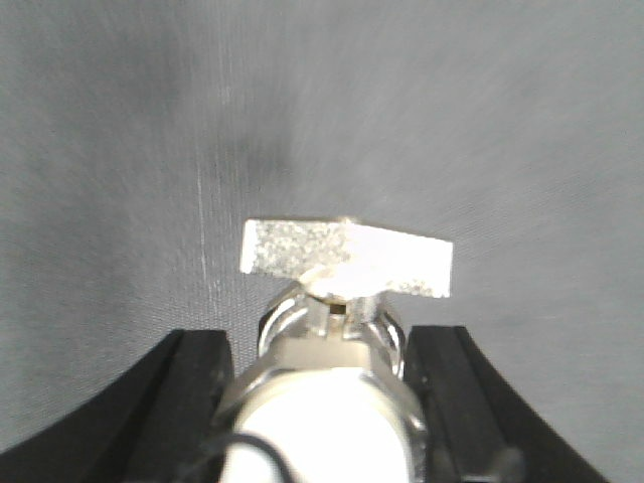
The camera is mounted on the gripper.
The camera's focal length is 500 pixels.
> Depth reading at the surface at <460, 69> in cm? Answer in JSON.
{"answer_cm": 25.7}
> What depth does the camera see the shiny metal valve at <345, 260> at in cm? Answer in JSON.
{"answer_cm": 10.6}
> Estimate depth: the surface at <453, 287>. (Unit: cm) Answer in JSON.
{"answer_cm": 26.5}
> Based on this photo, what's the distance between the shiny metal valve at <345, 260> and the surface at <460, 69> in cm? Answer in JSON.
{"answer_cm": 18.8}
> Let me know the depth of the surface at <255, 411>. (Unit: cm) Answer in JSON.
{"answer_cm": 8.2}
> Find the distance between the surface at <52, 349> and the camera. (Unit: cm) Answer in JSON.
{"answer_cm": 26.1}
